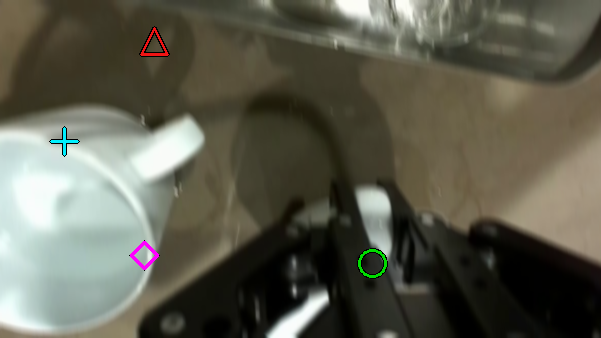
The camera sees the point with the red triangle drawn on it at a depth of 187 mm.
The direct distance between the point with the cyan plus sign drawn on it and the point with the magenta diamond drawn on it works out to 56 mm.
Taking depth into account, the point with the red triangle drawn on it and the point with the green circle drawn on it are 156 mm apart.
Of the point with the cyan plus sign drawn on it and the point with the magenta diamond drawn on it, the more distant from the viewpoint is the point with the magenta diamond drawn on it.
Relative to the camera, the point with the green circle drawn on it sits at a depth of 97 mm.
